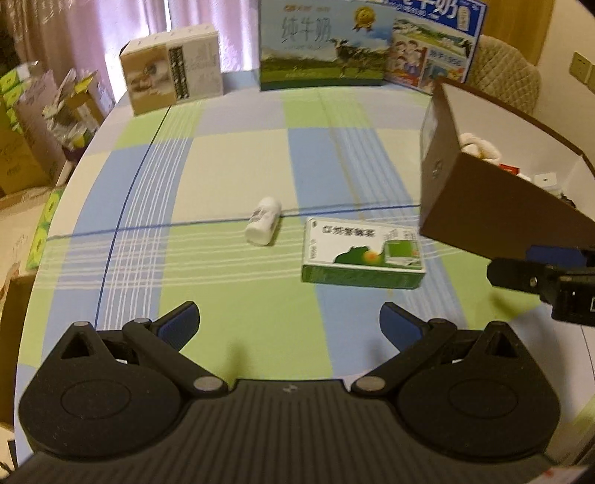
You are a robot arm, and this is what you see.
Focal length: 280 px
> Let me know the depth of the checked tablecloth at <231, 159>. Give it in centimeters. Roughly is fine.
36
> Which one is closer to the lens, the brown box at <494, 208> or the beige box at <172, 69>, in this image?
brown box
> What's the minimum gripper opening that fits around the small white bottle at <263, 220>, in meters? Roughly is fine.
0.03
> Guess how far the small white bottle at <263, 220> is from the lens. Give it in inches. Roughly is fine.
11
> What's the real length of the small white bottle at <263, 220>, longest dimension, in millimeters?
54
